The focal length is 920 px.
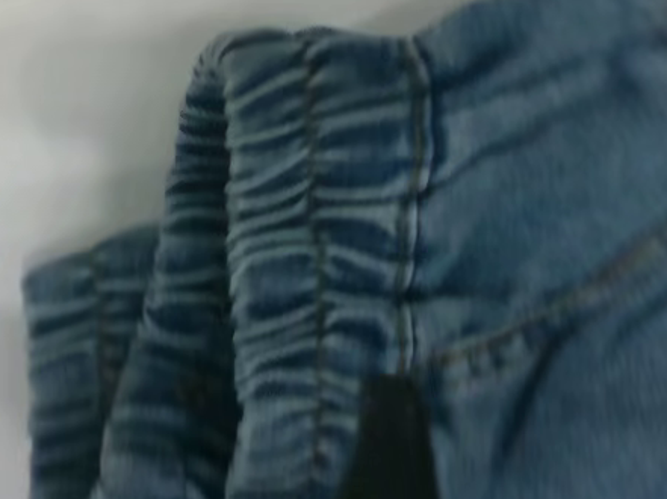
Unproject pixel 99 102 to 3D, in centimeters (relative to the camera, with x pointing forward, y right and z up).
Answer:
(23.4, -6.0, 3.8)

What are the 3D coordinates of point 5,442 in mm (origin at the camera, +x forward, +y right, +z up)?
(234, -83, -49)

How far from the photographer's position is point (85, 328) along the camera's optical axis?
228 mm

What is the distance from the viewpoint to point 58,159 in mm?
232

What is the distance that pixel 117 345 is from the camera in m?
0.227

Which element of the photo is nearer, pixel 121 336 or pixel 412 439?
pixel 412 439

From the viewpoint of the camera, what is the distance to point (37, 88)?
0.230m

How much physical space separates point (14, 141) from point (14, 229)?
2.2 cm

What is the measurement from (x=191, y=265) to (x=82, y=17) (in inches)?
2.76

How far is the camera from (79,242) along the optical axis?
0.235m

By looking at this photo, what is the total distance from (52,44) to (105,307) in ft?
0.222

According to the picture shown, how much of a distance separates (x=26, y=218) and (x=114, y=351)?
41 mm

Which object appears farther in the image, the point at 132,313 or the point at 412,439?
the point at 132,313

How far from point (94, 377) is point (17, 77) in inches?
3.04

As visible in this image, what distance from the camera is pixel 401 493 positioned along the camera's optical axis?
0.096 m

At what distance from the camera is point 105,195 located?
23.5cm

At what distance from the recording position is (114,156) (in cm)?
23.5

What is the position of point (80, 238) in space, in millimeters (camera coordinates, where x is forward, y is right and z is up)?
(235, -65, 3)

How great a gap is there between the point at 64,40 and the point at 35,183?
0.121 ft

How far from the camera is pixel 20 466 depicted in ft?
0.772
